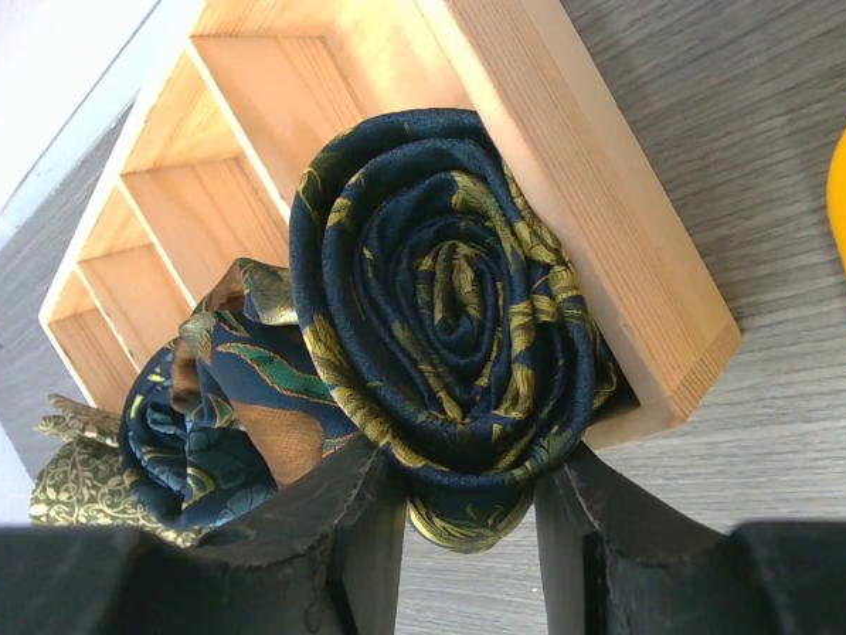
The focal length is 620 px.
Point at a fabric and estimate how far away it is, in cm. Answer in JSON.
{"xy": [459, 350], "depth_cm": 13.1}
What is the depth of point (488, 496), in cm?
11.8
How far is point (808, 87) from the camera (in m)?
0.140
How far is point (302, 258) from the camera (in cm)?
13.0
